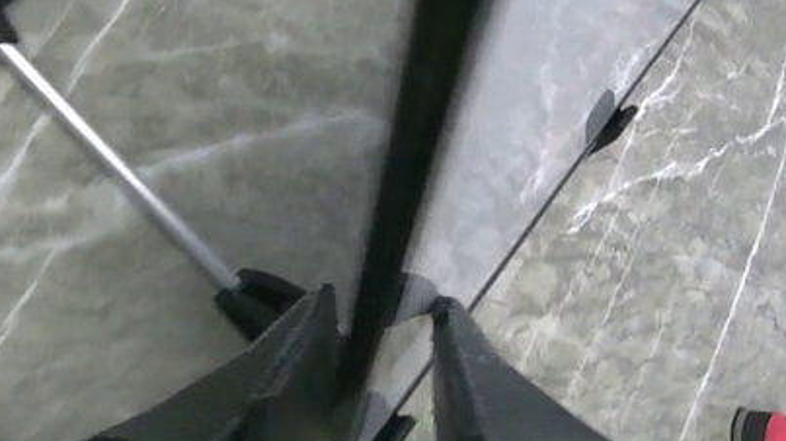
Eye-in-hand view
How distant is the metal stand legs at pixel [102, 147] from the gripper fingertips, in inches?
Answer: 4.0 inches
